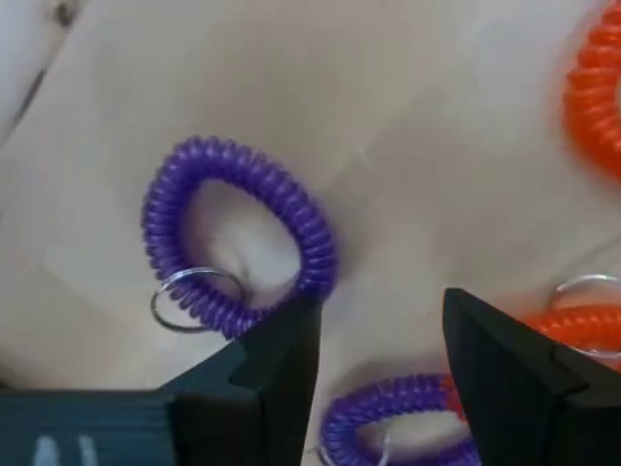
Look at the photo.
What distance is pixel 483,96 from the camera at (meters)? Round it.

0.10 m

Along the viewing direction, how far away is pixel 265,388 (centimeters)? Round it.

6 cm

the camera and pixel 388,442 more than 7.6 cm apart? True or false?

true

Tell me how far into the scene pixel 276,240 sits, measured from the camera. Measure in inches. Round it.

5 in

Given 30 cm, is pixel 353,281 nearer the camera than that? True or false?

true

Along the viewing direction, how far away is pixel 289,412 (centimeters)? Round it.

7 cm

